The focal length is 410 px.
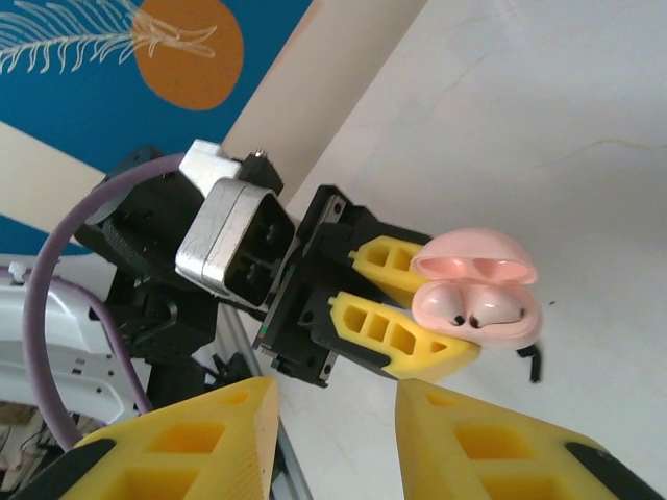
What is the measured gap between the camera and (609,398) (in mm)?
254

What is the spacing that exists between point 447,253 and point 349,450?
29.6cm

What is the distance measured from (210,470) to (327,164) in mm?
611

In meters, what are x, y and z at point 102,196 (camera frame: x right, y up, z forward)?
(-0.107, 0.024, 0.190)

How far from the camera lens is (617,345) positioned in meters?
0.262

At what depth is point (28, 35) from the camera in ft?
1.687

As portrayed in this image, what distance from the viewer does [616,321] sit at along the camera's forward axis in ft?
0.881

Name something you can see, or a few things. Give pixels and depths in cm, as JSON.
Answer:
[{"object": "case", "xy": [479, 286], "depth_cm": 15.7}]

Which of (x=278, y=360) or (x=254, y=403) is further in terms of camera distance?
(x=278, y=360)

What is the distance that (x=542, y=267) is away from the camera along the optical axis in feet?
1.054

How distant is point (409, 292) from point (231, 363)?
0.462 metres

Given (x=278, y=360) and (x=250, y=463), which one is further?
(x=278, y=360)

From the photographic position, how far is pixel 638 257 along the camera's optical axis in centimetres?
27.5

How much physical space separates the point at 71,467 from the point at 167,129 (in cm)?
64.4

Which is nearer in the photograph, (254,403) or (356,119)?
(254,403)

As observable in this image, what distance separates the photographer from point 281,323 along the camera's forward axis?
196mm

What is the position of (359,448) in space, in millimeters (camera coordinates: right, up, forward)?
(27, -186, 377)

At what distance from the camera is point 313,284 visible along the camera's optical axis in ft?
0.671
